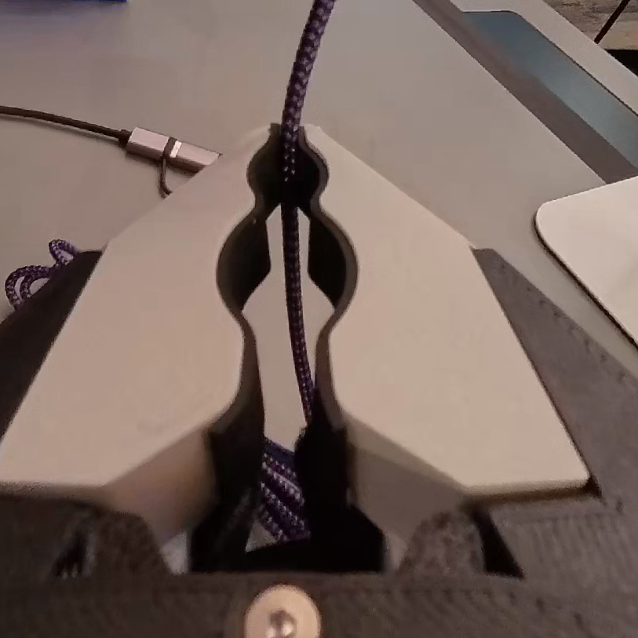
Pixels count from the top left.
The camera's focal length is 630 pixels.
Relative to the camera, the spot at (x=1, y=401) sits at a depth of 73 millimeters.
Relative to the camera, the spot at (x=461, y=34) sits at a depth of 507 millimeters.
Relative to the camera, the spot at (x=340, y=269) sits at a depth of 99 millimeters.
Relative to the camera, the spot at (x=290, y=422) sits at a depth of 260 millimeters.
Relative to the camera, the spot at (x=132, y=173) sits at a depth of 302 millimeters.
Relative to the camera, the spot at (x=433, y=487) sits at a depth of 70 millimeters.
